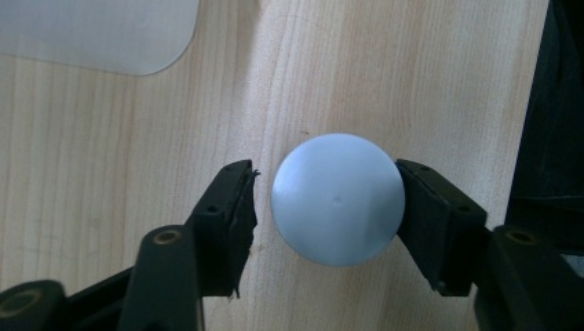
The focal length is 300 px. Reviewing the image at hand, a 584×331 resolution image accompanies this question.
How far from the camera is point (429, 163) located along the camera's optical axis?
0.137 metres

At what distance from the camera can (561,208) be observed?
0.757ft

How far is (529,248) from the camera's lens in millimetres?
61

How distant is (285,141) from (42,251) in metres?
0.138

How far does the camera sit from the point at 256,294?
0.146 m

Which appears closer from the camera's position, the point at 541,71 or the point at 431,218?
the point at 431,218

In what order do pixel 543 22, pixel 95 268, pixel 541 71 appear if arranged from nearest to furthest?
pixel 543 22 < pixel 95 268 < pixel 541 71

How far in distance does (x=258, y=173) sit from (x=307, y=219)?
5.7 cm

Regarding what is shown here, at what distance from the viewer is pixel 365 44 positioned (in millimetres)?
136

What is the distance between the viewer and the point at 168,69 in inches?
5.61

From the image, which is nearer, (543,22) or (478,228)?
(478,228)

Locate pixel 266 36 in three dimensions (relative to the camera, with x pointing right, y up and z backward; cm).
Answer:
(-1.1, 6.0, -13.8)

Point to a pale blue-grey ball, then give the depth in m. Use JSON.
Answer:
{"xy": [338, 200], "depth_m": 0.089}

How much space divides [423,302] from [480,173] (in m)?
0.066

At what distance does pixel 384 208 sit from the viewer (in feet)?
0.290

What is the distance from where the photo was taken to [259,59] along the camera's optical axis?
0.139 metres

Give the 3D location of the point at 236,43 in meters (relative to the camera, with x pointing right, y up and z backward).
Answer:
(-0.026, 0.057, -0.140)
